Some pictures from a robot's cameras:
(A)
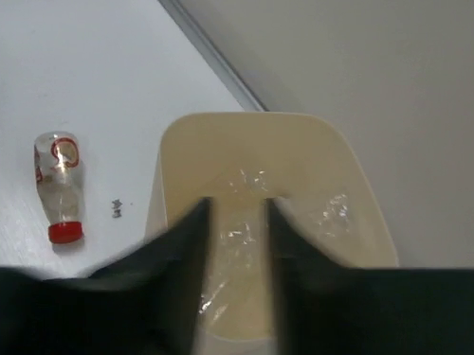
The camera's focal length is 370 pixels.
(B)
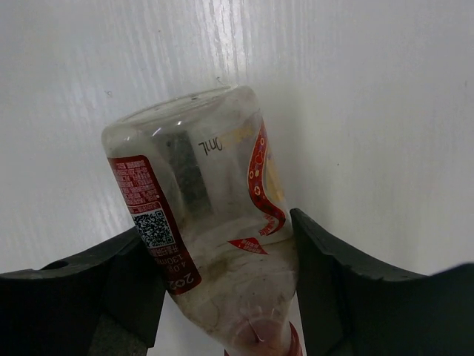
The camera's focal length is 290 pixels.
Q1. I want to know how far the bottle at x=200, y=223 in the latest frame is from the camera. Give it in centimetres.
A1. 9.9 cm

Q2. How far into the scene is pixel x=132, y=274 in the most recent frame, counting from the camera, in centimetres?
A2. 6.6 cm

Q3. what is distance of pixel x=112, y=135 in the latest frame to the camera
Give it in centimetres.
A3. 8.4 cm

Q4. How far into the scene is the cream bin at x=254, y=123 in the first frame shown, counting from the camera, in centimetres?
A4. 37.5 cm

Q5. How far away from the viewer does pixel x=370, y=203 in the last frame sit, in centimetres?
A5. 16.2 cm

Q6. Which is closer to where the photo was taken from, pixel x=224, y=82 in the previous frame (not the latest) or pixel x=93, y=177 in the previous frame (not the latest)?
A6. Pixel x=93, y=177 in the previous frame (not the latest)

